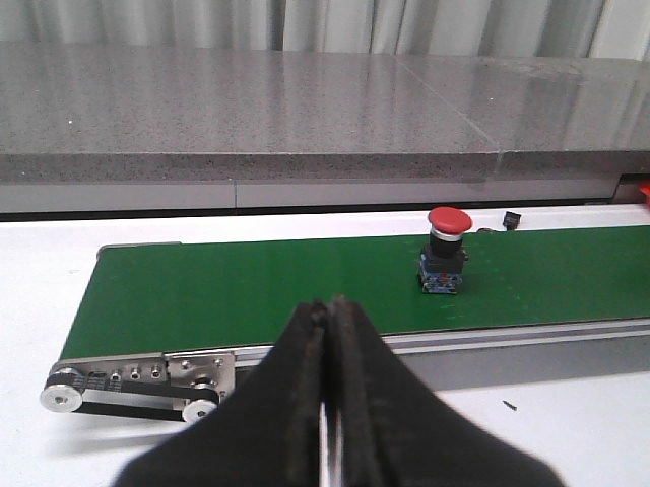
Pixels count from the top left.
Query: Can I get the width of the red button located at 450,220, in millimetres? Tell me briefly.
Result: About 36 millimetres across.
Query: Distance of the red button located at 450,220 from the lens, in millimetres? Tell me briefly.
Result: 436 millimetres from the camera.
